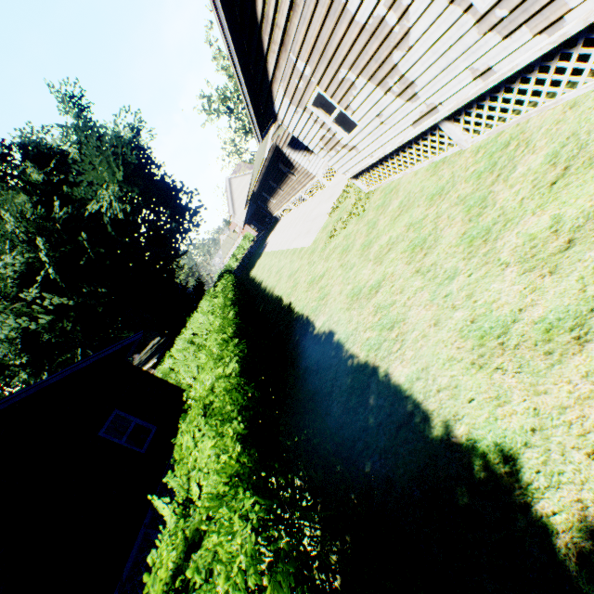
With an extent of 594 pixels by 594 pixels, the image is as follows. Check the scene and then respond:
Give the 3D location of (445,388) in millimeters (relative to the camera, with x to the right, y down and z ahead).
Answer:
(1904, 1176, 3820)

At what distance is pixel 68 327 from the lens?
77.8 ft

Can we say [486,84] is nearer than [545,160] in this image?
No

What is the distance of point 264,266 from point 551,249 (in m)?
23.1

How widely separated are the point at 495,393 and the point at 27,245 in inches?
1172

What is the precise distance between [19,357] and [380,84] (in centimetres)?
3102

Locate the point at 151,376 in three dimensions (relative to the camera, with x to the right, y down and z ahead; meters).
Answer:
(-6.06, 3.31, 12.38)

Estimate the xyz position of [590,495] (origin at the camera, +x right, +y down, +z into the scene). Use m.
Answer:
(2.21, 1.49, 2.24)

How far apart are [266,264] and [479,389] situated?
2290 cm

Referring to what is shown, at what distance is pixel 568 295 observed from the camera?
10.3ft

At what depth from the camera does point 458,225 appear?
5438 millimetres

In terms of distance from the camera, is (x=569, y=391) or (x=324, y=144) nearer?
(x=569, y=391)

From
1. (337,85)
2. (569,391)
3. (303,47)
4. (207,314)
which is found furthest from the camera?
(207,314)

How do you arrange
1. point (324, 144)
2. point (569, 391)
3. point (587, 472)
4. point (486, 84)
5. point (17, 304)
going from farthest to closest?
point (17, 304)
point (324, 144)
point (486, 84)
point (569, 391)
point (587, 472)

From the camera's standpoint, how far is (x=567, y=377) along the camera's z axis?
2766 mm

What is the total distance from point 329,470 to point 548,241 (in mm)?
4124

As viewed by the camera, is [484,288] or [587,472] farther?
[484,288]

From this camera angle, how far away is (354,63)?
6.45m

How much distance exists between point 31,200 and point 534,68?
34.9 m

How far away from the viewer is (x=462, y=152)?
6.83 meters

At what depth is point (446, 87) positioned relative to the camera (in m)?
5.71

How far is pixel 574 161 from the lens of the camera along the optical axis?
4039mm

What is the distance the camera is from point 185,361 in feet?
68.7
